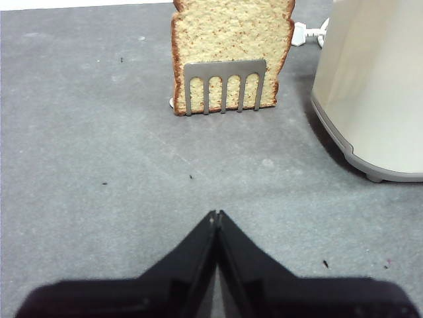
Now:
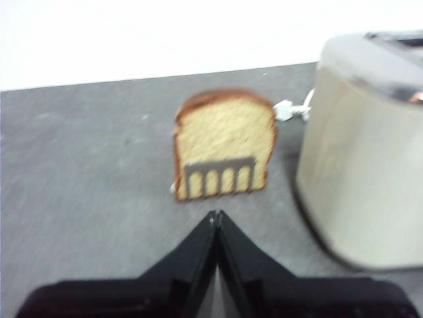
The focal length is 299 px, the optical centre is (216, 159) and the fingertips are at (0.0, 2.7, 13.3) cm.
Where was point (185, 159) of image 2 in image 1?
[185, 57]
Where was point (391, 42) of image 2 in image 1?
out of view
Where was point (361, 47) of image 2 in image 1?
out of view
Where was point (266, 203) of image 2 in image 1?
[276, 120]
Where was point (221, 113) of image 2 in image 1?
out of view
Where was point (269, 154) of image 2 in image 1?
[282, 61]
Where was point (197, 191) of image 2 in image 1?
[198, 104]
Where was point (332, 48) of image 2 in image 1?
out of view
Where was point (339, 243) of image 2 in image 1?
[359, 152]
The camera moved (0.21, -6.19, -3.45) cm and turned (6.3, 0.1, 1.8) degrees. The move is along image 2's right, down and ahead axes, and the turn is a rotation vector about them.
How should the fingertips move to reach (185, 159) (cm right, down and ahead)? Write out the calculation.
Same point in image 1: (185, 57)
Lens distortion: small
Without the rotation = (185, 57) rotated by (-6.3, -0.1, -1.8) degrees = (183, 93)
Shift in y = 93 - 159 = -66 px
Pixels from centre = 93 - 159 = -66 px
Depth = (focal length · move down - pixels from centre · move ahead) / shift = (299 · (-6.19) - (-66) · (-3.45)) / (-66) = (-1850.81 - 227.7) / (-66) = -2078.51 / (-66) = 31.5 cm
Right of the camera = (x - centre x) · depth / focal length = (185 - 216) · 31.5 / 299 = -3.3 cm
Down from the camera = (y - centre y) · depth / focal length = (159 - 159) · 31.5 / 299 = 0.0 cm
Offset = (right, down, depth) - fingertips = (-3.3, 0.0, 31.5) - (0.0, 2.7, 13.3) = (-3.3, -2.7, 18.2) cm
If I closed now, would that point be between the fingertips? no
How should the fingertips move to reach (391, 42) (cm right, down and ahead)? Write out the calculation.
Same point in image 1: out of view, so can't triangulate
Depth ≈ 24.8 cm
Right of the camera ≈ 14.4 cm
Down from the camera ≈ -9.6 cm
Offset = (right, down, depth) - fingertips = (14.4, -9.6, 24.8) - (0.0, 2.7, 13.3) = (14.4, -12.3, 11.5) cm
If I closed now, would that point be between the fingertips? no
